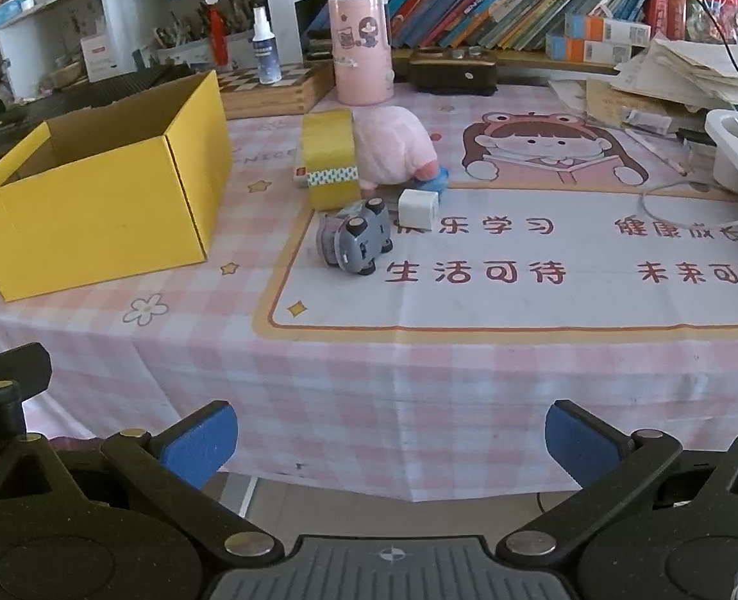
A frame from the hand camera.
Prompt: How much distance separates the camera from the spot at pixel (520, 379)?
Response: I'd estimate 27.9 cm.

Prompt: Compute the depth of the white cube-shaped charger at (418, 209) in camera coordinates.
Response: 38.1 cm from the camera.

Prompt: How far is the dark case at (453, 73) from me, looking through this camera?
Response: About 63.8 cm from the camera.

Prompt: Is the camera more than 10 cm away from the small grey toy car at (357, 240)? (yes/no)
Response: Yes.

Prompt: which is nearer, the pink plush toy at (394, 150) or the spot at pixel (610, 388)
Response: the spot at pixel (610, 388)

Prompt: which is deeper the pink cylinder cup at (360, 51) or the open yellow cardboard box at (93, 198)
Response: The pink cylinder cup, it's more distant.

